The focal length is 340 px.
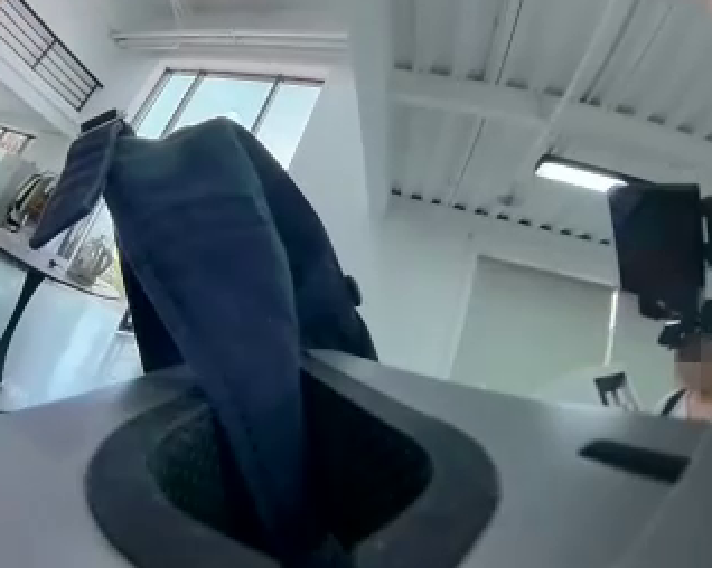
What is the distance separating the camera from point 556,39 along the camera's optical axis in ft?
4.847

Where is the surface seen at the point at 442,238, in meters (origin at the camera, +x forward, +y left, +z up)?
(4.055, -1.020, 0.511)

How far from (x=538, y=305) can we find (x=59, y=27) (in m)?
8.030

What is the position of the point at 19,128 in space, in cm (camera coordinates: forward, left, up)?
(384.0, 616.5, 248.2)

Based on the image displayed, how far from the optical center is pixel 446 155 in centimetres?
298.0

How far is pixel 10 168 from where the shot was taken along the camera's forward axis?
134.52 inches

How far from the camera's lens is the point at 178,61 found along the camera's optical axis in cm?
424.6

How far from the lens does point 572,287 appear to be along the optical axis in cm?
401.6

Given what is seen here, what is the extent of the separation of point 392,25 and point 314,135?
2.839 meters

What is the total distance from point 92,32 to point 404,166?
5.785 meters

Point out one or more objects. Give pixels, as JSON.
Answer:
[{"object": "blue cloth", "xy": [227, 323]}]

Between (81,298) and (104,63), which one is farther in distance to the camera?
(104,63)

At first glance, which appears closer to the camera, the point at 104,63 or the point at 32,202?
the point at 32,202

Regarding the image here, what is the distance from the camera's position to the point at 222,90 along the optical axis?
4491 mm

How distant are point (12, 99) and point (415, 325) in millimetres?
7008

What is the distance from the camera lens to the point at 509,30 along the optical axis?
4.890ft

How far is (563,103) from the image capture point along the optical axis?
5.378 feet

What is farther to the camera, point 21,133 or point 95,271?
point 21,133
